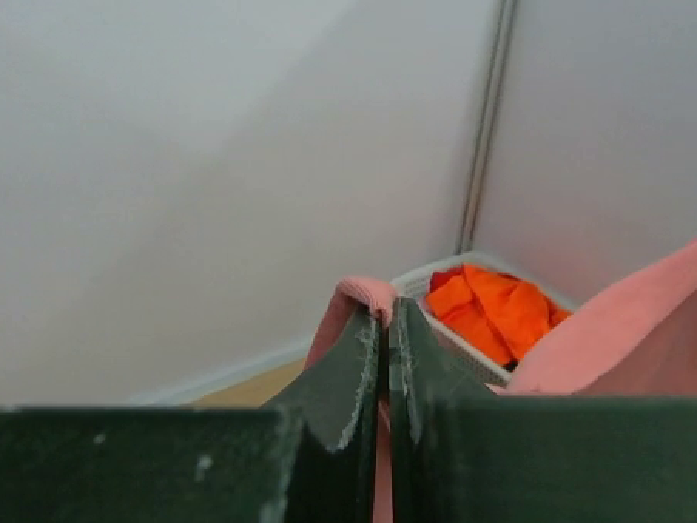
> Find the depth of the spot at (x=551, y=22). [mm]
That's 997 mm.
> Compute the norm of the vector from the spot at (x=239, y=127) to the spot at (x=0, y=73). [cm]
Around 29.5 cm, point to point.
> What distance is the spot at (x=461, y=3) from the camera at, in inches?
The camera is 39.2 in from the spot at (x=461, y=3).
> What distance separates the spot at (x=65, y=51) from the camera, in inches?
27.6 in.
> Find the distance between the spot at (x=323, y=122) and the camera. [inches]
It's 37.3 in away.
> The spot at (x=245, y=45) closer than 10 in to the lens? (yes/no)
no
